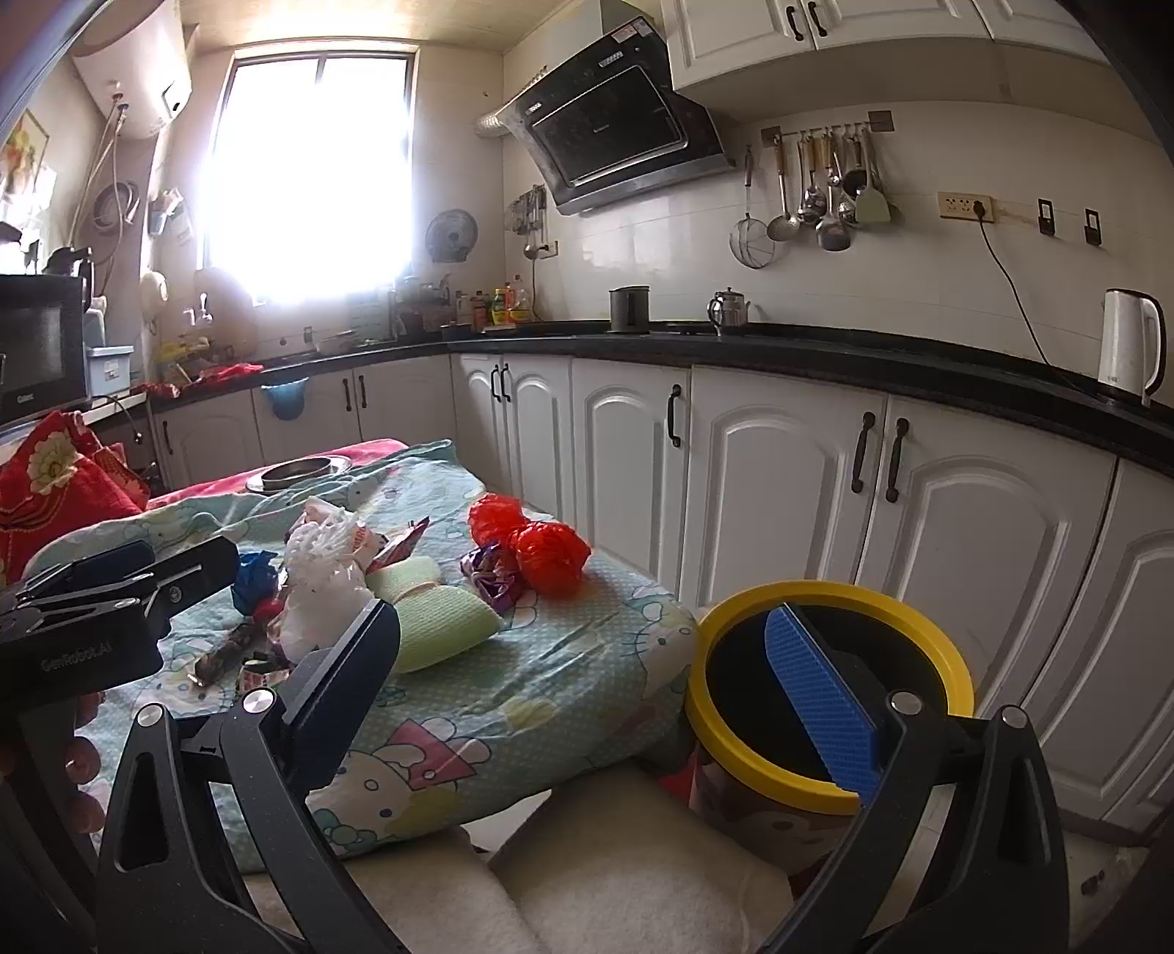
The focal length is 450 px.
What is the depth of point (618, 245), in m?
1.633
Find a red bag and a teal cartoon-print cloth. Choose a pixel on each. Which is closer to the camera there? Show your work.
Red bag: at (495, 514), depth ~ 41.3 cm
Teal cartoon-print cloth: at (580, 680), depth ~ 27.0 cm
Depths: 27.0 < 41.3
Closer: teal cartoon-print cloth
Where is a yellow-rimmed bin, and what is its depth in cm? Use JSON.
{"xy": [764, 787], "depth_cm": 22.3}
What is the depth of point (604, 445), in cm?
112.0
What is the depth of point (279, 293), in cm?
167.7
